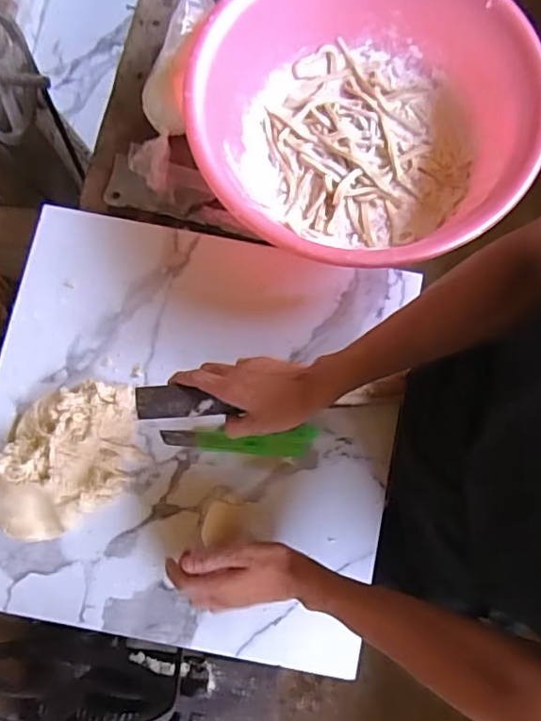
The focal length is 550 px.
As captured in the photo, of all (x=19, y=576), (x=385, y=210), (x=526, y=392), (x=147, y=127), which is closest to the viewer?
(x=526, y=392)

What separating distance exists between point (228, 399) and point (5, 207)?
0.710 m

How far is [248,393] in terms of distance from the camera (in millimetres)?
560

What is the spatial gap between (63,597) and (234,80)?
66.9 cm

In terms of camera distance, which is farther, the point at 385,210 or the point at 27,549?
the point at 385,210

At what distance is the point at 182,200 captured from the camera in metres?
0.756

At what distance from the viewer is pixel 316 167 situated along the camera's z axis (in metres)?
0.756

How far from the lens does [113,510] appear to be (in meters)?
0.657

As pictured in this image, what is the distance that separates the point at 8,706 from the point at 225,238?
581 mm

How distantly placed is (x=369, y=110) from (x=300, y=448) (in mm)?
469

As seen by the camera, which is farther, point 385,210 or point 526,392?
point 385,210

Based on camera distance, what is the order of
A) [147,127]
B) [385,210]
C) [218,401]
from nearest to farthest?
[218,401] < [385,210] < [147,127]

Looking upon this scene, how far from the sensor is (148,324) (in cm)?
71.1

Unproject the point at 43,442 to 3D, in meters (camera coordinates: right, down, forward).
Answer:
(-0.257, 0.098, 0.650)

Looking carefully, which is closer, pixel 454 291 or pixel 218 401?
pixel 454 291

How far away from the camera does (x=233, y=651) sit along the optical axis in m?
0.609

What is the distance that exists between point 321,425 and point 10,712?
0.444 m

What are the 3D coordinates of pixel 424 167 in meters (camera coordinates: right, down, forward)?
(0.210, -0.256, 0.751)

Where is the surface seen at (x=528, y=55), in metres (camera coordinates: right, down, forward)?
(0.311, -0.362, 0.669)

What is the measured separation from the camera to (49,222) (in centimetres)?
75.5

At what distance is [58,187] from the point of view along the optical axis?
3.896 ft

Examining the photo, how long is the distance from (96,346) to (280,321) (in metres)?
0.232

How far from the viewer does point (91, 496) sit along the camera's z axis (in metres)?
0.637
